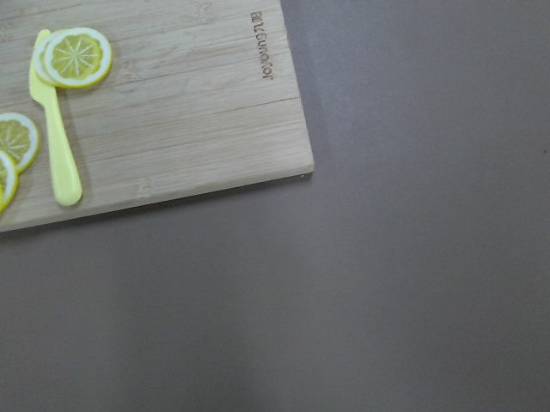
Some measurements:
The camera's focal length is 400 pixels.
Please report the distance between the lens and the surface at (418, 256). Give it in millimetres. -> The camera is separated from the surface at (418, 256) by 328 millimetres.
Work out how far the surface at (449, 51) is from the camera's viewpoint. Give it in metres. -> The distance between the lens and the surface at (449, 51) is 0.366 metres.
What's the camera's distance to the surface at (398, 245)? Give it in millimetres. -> The surface at (398, 245) sits 330 millimetres from the camera.
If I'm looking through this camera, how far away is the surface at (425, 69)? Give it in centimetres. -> From the lens, the surface at (425, 69) is about 36.3 centimetres away.
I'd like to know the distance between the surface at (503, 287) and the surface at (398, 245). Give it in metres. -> The 3D distance between the surface at (503, 287) and the surface at (398, 245) comes to 0.088 metres.
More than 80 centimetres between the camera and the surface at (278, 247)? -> No.
